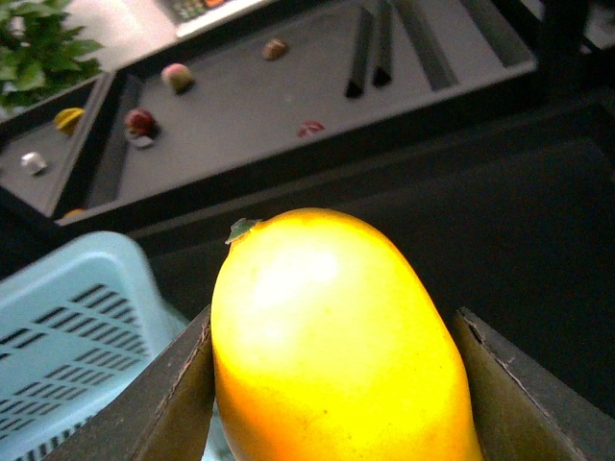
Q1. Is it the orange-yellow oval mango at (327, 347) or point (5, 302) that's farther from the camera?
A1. point (5, 302)

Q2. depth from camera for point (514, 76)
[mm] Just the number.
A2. 639

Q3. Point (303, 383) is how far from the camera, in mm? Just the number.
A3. 73

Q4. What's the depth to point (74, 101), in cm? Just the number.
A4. 137.1

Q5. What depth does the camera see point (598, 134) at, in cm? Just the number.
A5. 58.7

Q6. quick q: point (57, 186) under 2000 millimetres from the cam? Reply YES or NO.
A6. YES.

